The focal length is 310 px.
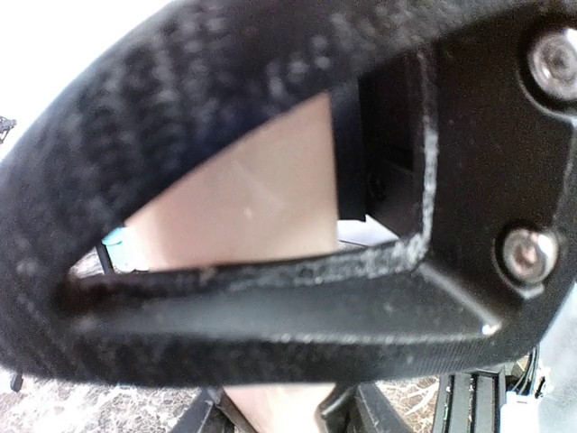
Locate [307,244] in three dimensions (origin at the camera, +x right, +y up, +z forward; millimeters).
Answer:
(4, -4, 46)

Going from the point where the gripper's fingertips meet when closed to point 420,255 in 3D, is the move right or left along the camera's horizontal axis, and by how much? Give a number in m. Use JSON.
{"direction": "right", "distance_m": 0.016}

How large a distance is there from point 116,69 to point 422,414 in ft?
1.173

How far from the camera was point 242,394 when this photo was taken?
65 millimetres

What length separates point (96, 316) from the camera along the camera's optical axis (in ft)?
0.105

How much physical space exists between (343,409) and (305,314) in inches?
2.11

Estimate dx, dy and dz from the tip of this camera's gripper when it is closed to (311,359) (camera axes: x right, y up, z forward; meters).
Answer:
(0.001, 0.037, -0.058)

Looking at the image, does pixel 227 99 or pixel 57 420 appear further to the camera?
pixel 57 420

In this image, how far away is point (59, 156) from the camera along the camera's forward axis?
0.97 inches

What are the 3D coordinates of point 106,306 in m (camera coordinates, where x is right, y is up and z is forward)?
(-0.021, -0.011, 0.032)

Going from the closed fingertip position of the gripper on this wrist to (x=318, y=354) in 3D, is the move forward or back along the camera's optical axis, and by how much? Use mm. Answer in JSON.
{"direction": "back", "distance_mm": 58}

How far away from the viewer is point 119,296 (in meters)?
0.033

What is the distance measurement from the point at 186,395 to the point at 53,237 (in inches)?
13.15

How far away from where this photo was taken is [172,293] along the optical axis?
0.113 feet

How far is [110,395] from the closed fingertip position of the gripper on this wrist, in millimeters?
309

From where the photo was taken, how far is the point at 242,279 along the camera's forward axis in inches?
1.44

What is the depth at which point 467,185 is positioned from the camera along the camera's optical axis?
0.032m

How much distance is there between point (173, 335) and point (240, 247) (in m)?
0.014

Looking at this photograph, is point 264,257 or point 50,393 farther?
point 50,393

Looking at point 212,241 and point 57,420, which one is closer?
point 212,241

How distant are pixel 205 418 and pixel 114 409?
1.004 feet

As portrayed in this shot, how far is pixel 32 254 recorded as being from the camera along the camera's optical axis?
2.7 centimetres

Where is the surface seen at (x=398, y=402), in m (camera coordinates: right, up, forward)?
(0.126, -0.197, 0.273)

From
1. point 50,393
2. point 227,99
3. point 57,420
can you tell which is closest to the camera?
point 227,99

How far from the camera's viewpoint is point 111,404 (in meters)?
0.267

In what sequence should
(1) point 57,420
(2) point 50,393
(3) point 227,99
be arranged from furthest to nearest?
(2) point 50,393
(1) point 57,420
(3) point 227,99
